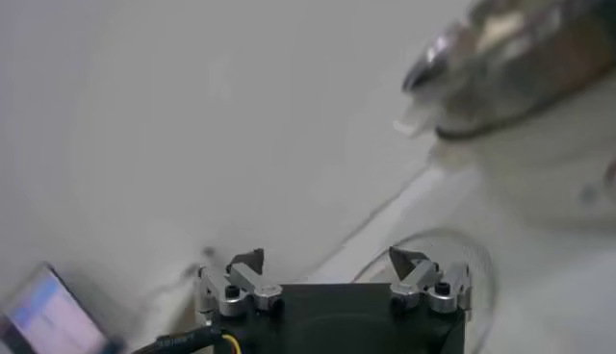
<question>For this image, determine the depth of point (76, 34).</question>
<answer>That's 25.5in.</answer>
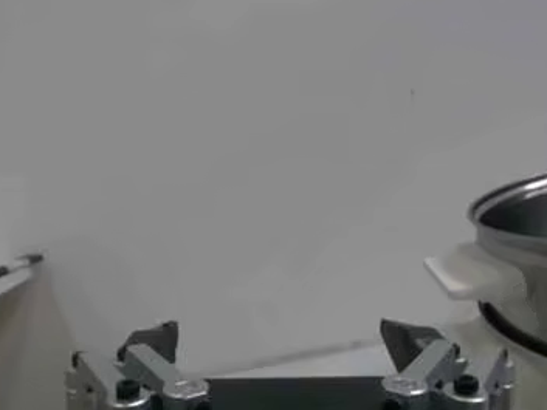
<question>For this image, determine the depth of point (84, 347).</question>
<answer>That's 28.4in.</answer>
